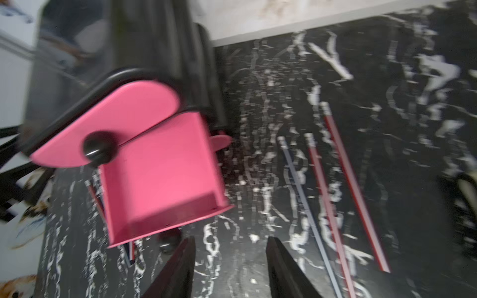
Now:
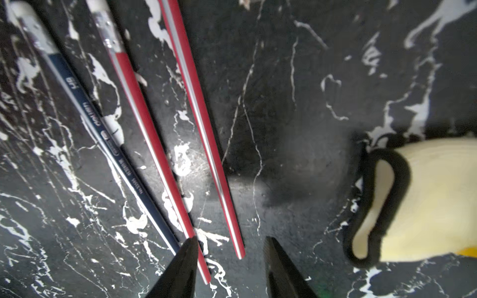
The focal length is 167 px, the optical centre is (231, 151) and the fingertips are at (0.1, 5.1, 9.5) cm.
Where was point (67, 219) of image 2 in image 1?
[250, 236]
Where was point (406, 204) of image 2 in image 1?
out of view
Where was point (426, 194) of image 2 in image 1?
out of view
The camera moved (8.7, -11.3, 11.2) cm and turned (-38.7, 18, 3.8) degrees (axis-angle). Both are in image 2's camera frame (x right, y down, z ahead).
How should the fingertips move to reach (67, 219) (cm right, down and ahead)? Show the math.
In image 1: (250, 236)
Lens distortion: small
Corrected for the turn = (250, 236) rotated by (38.7, -18, -3.8) degrees = (197, 116)
Parallax in x = 197 − 67 = 130 px
Pixels from centre = 197 − 231 = -34 px
Depth = (focal length × move right − pixels from centre × move ahead) ÷ parallax = (167 × 8.7 − (-34) × 11.2) ÷ 130 = (1452.9 − (-380.8)) ÷ 130 = 1833.7 ÷ 130 = 14.1 cm
Right of the camera ≈ -13.8 cm
Down from the camera ≈ 5.4 cm
Offset = (right, down, depth) − fingertips = (-13.8, 5.4, 14.1) − (0.1, 5.1, 9.5) = (-13.9, 0.3, 4.6) cm
Would the fingertips close on that exact spot? no
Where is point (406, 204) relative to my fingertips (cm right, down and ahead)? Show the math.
In image 1: out of view, so can't triangulate
Estimated depth ≈ 7.8 cm
Right of the camera ≈ 8.2 cm
Down from the camera ≈ 2.3 cm
Offset = (right, down, depth) − fingertips = (8.2, 2.3, 7.8) − (0.1, 5.1, 9.5) = (8.1, -2.8, -1.7) cm
Would the fingertips close on that exact spot? no
